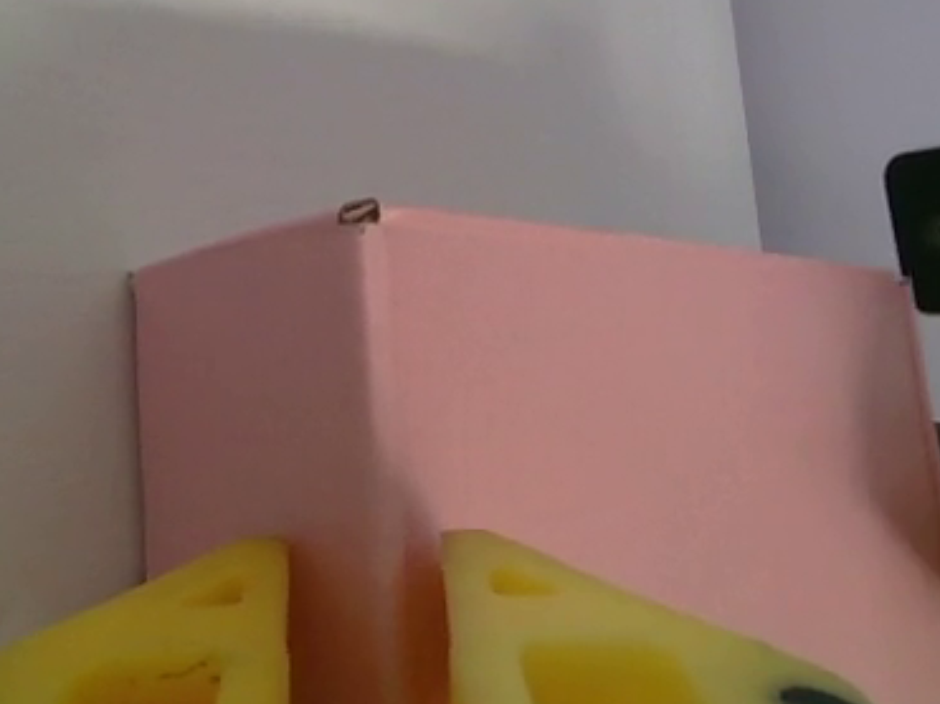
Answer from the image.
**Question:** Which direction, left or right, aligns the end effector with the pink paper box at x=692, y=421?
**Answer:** right

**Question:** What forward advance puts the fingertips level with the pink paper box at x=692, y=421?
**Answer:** ~39 mm

